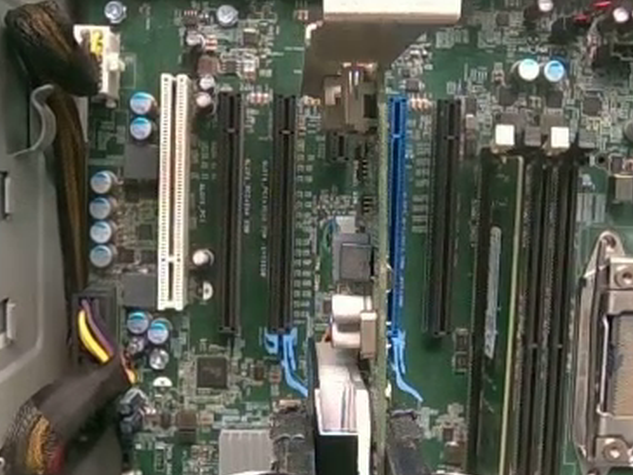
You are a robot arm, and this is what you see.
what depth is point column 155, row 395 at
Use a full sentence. The depth of point column 155, row 395 is 26.5 cm.
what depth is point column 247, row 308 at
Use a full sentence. The depth of point column 247, row 308 is 26.4 cm.
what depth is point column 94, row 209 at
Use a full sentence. The depth of point column 94, row 209 is 25.1 cm.
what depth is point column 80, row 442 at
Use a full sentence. The depth of point column 80, row 442 is 21.8 cm.
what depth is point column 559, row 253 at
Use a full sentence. The depth of point column 559, row 253 is 26.6 cm.
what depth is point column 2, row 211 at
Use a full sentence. The depth of point column 2, row 211 is 20.1 cm.
